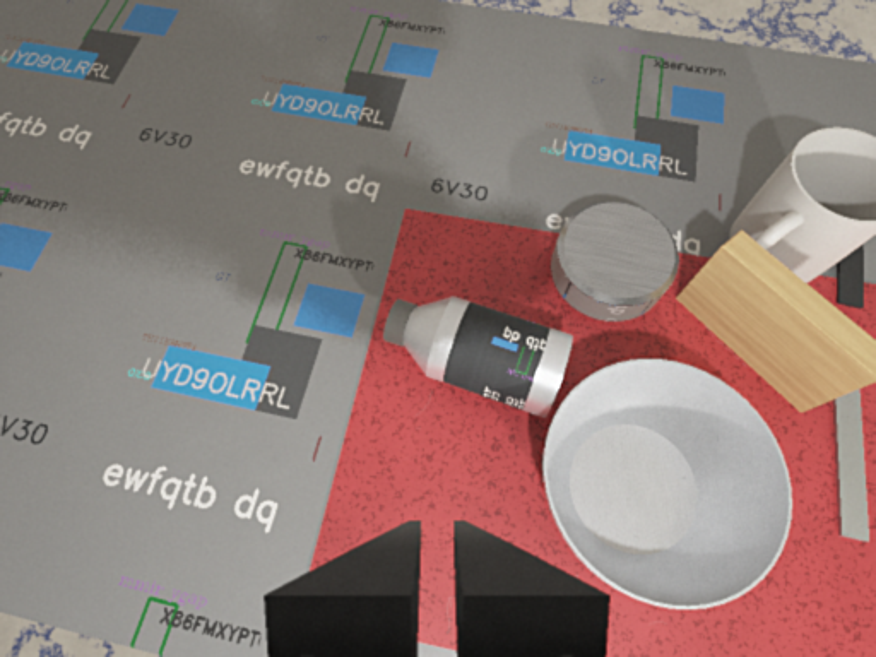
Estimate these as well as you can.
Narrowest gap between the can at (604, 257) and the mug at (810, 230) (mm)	36
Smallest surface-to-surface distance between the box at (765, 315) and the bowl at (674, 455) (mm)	58
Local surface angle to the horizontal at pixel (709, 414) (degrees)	67
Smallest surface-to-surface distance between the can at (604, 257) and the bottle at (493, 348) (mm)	33
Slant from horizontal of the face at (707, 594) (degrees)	78
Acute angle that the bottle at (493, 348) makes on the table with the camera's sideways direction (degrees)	20
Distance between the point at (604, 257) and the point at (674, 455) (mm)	141
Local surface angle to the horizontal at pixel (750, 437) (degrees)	77
